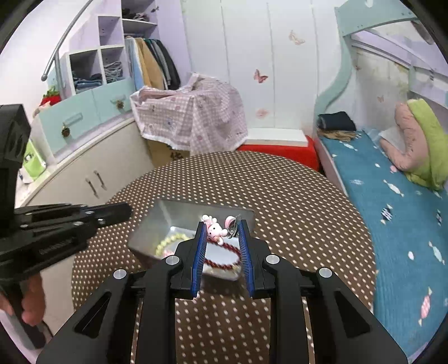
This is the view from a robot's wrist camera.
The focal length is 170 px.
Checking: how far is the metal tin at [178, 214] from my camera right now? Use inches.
~10.3 inches
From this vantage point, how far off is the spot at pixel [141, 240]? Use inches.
~8.3 inches
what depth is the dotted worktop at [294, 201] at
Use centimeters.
~30.6 centimeters
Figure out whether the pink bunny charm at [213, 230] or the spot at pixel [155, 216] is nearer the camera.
the pink bunny charm at [213, 230]
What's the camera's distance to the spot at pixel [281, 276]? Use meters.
~0.063 meters
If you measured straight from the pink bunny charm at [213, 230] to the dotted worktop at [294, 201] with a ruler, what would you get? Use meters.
~0.228 meters
